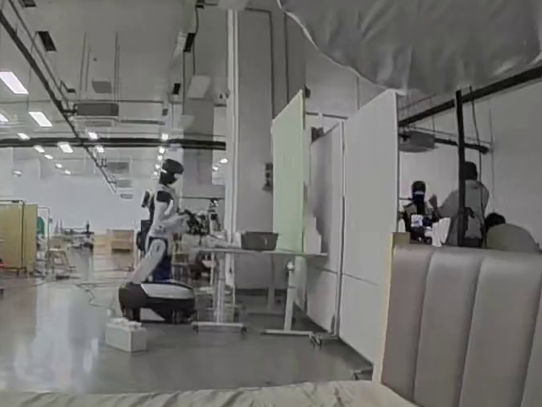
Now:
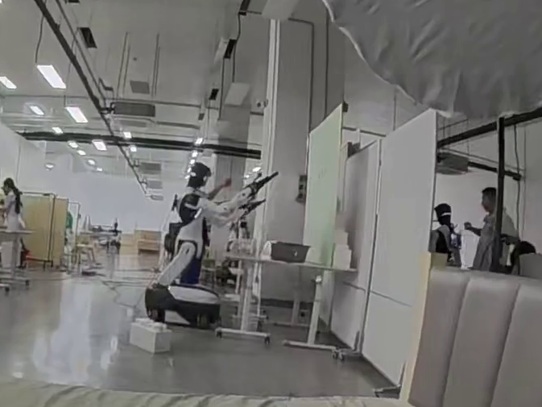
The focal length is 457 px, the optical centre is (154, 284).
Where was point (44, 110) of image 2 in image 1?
[8, 116]
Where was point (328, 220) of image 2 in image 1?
[296, 206]
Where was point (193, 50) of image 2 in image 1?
[153, 46]
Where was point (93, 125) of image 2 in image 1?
[58, 128]
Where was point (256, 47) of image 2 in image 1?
[215, 39]
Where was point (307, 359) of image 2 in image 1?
[284, 346]
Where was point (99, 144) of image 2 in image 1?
[65, 147]
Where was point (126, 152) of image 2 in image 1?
[92, 153]
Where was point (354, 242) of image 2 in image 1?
[323, 227]
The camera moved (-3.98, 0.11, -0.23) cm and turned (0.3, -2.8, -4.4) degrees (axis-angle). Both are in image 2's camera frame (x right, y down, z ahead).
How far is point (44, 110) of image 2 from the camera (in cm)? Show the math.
In image 1: (8, 116)
Lens distortion: too large to triangulate
Depth by eye ≈ 771.0 cm
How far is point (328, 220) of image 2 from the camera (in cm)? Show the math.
In image 1: (296, 206)
Lens distortion: too large to triangulate
Depth by eye ≈ 382.0 cm
